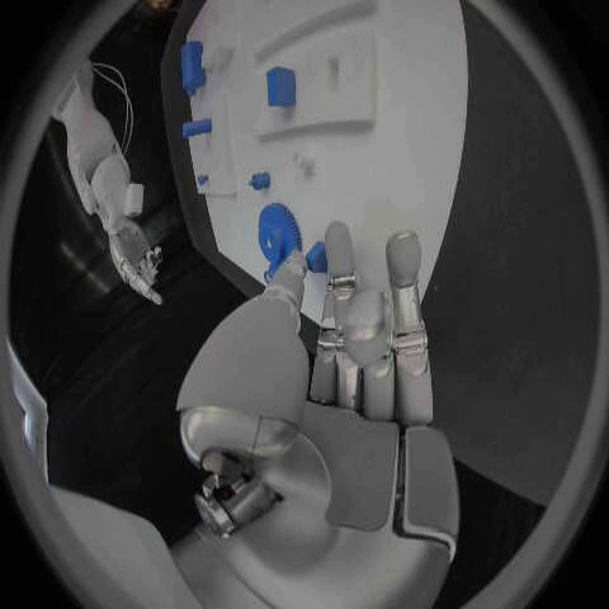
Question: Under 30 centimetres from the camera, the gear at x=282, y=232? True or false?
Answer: true

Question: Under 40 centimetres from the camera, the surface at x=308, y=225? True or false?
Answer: true

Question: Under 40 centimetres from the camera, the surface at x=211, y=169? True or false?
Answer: true

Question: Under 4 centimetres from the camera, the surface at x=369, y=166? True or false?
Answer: false

